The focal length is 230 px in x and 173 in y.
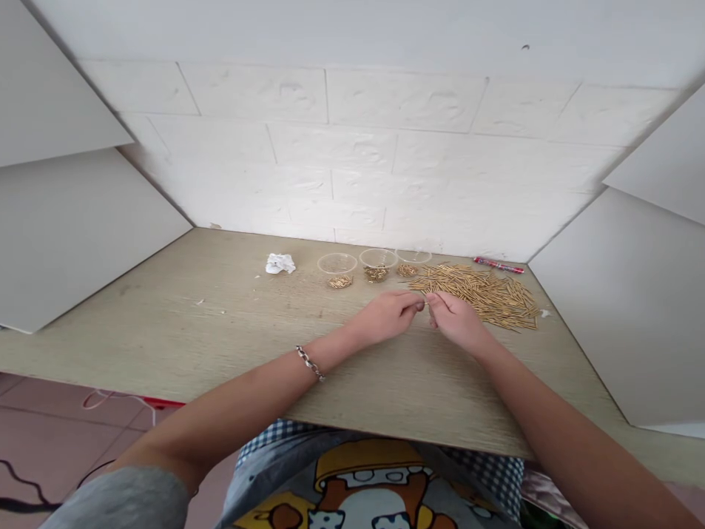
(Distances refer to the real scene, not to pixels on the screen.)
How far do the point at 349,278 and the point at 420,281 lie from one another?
0.451 ft

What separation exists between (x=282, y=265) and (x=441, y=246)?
1.104ft

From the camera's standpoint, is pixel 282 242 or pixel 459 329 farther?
pixel 282 242

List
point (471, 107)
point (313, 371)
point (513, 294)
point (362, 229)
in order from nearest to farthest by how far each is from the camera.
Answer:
point (313, 371), point (471, 107), point (513, 294), point (362, 229)

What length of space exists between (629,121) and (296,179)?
1.557 feet

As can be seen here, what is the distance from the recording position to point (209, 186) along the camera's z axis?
0.497 metres

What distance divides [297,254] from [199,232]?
280 millimetres

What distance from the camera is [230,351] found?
0.327 metres

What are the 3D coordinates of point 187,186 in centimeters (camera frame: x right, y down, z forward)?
(-34.0, -21.4, 51.2)

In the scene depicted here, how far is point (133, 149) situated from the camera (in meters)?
0.451

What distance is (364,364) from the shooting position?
0.306m

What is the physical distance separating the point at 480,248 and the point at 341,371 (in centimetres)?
41.7

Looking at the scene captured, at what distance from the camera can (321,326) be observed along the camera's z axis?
1.172 ft

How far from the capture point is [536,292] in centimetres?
42.5

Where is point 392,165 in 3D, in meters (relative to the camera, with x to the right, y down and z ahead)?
(0.067, -0.212, 0.379)

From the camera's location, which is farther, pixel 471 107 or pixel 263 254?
pixel 263 254

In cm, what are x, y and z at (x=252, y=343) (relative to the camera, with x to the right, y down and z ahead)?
(-13.9, 14.6, 33.7)

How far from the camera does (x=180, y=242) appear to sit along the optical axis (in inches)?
22.30

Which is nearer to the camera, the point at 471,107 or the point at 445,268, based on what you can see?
the point at 471,107

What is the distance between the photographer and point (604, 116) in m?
0.272

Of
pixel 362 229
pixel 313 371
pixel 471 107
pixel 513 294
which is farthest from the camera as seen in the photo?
pixel 362 229

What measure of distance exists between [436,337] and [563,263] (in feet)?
1.028

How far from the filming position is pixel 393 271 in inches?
17.93
